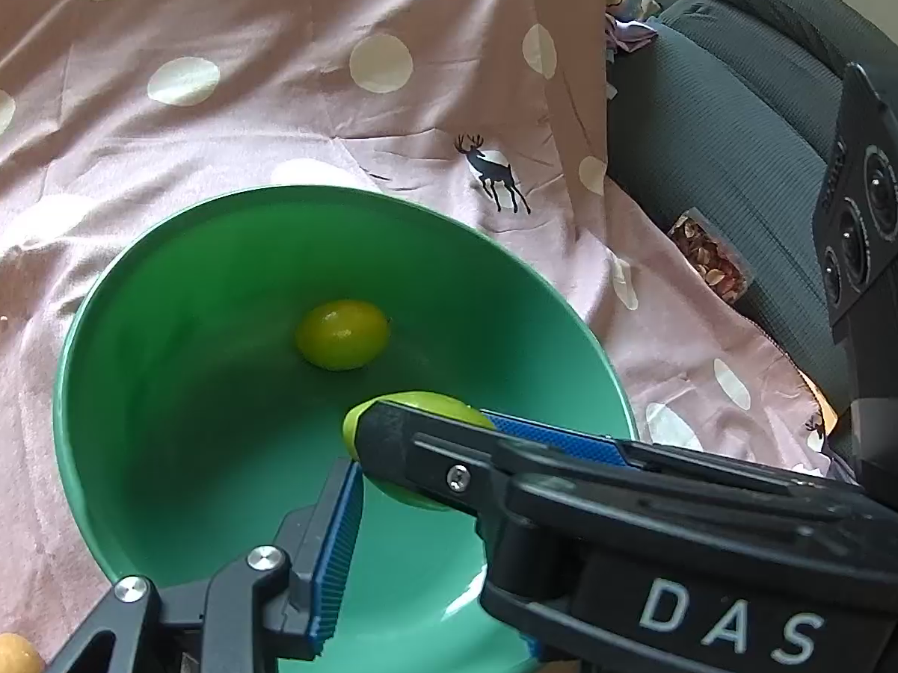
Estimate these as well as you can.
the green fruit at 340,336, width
4.6 centimetres.

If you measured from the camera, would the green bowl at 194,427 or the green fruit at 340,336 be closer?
The green bowl.

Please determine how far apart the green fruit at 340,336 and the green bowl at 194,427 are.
8.0 centimetres.

